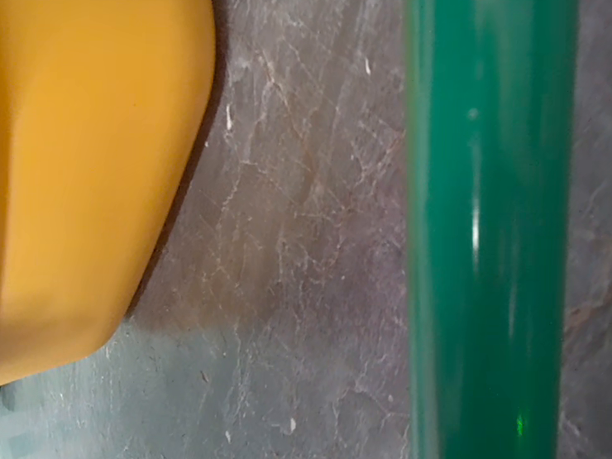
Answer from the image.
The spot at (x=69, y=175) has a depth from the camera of 18.4 centimeters.
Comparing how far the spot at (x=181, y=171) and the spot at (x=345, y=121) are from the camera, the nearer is the spot at (x=345, y=121).
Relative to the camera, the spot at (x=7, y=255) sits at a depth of 19.8 centimeters.
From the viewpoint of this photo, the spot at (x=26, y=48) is 15.3 centimeters away.
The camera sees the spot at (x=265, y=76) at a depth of 17.6 centimeters.
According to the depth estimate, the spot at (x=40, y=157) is 17.4 centimeters from the camera.
